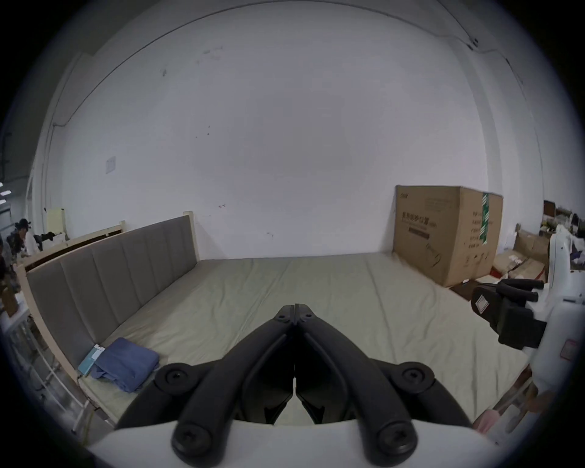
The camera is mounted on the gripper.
The camera is separated from point (336,263) by 104.4 centimeters.
Point (422,317) lies at roughly 48.0 centimeters from the camera.
Checking point (297,123) against point (410,334), the farther from the camera turns out to be point (297,123).
Point (220,153) sits 107.0 centimeters from the camera.
The depth of point (195,264) is 113.7 centimeters.
Relative to the camera, point (211,131) sits at a depth of 102.9 centimeters.
